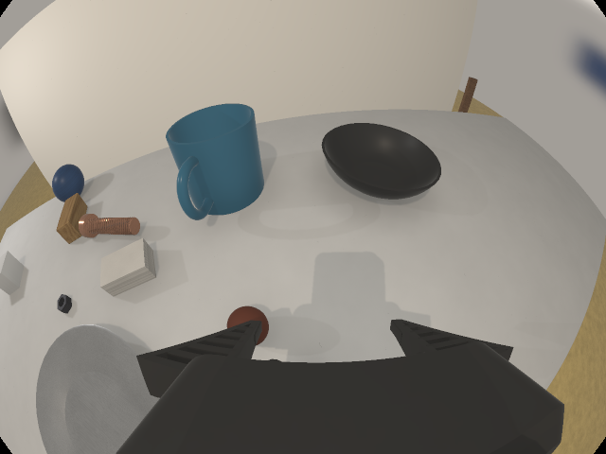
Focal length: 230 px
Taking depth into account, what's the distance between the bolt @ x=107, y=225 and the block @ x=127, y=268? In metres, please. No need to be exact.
0.08 m
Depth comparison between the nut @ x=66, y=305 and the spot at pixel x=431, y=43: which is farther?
The spot at pixel x=431, y=43
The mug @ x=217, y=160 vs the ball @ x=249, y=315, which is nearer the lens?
The ball
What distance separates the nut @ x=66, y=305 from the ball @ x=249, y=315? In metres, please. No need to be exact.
0.22 m
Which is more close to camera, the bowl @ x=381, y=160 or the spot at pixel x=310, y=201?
The spot at pixel x=310, y=201
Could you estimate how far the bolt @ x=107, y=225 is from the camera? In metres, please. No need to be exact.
0.19 m
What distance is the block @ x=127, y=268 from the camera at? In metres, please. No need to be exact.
0.16 m
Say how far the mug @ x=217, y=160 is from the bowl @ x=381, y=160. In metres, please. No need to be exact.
0.21 m
